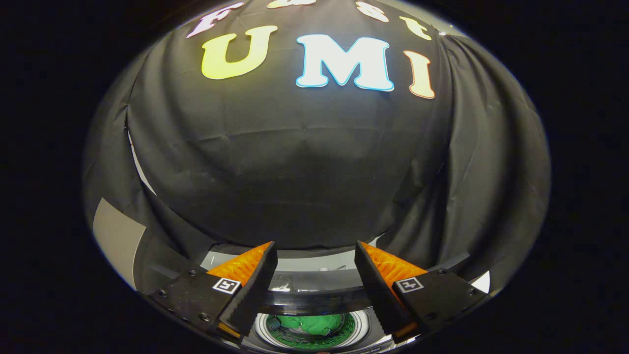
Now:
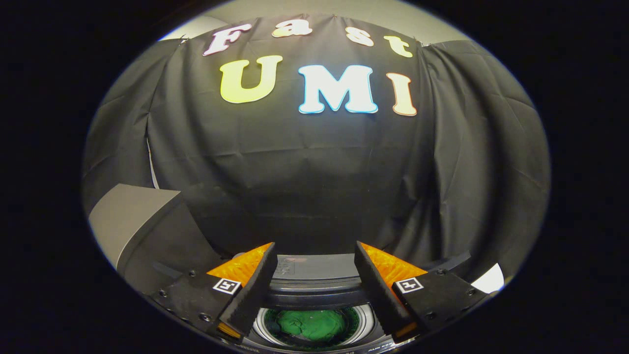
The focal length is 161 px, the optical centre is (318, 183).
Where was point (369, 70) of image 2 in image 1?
[385, 44]
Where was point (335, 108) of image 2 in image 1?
[342, 82]
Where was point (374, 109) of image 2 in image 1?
[389, 87]
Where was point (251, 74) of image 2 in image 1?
[238, 47]
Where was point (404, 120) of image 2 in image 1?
[420, 103]
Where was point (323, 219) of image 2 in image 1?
[321, 206]
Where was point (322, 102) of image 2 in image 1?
[326, 74]
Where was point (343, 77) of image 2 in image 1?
[352, 48]
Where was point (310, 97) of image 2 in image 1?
[310, 69]
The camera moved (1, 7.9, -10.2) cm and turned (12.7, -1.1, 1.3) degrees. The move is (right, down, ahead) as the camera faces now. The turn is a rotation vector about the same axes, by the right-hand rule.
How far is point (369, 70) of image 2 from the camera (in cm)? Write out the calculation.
Same point in image 1: (385, 44)
Lens distortion: too large to triangulate
Estimated depth ≈ 56.7 cm
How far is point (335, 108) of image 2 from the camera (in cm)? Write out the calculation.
Same point in image 1: (342, 82)
Lens distortion: too large to triangulate
Estimated depth ≈ 63.8 cm
